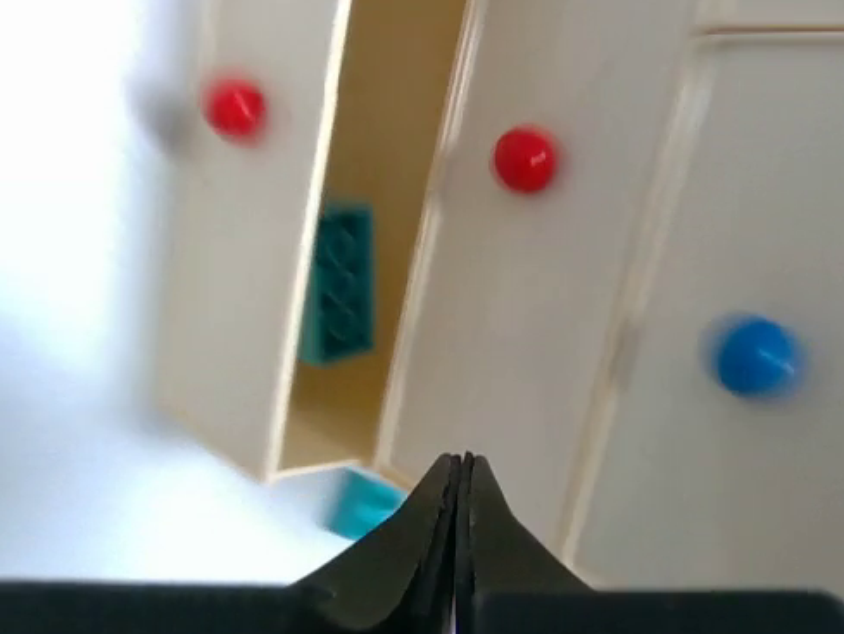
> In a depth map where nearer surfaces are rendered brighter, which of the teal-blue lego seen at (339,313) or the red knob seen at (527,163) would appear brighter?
the red knob
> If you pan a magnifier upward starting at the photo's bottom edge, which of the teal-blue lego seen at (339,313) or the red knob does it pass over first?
the teal-blue lego
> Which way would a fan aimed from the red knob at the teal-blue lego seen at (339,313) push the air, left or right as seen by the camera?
left
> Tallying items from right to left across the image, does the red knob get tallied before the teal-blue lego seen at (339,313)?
yes
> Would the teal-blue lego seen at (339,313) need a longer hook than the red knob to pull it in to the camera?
yes
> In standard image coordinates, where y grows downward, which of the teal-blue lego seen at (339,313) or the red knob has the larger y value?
the teal-blue lego
